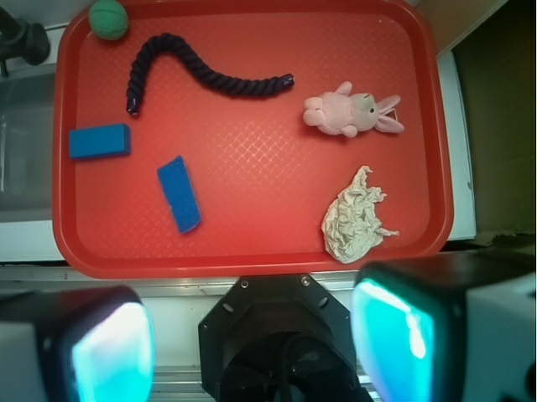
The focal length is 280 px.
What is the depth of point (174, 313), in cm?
27.9
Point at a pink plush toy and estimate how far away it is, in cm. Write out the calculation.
Location: (351, 112)
Edge pixels: (349, 82), (355, 136)
Apparent size = √((355 − 349)² + (136 − 82)²) = 54 px
Real size ≈ 5.3 cm
Depth = focal length × real size / apparent size = 280 × 5.3 / 54 = 27.5 cm
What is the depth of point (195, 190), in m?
0.285
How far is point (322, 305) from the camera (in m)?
0.269
